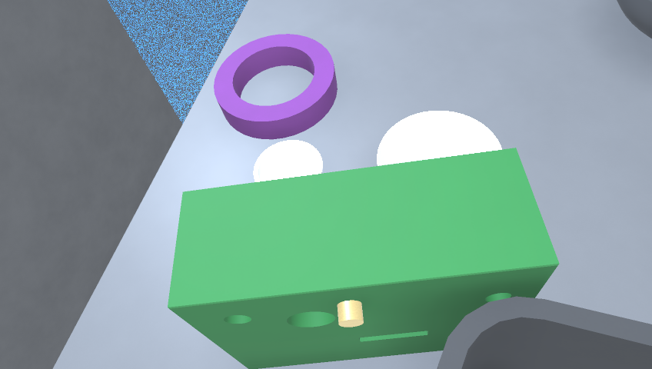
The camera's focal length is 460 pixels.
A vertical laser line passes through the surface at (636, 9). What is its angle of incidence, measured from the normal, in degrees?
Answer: 80 degrees
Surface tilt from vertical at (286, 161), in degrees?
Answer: 90 degrees
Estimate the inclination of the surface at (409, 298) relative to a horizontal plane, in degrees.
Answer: 90 degrees
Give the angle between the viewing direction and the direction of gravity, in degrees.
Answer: 34 degrees
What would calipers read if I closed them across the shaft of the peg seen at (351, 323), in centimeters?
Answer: 1 centimeter
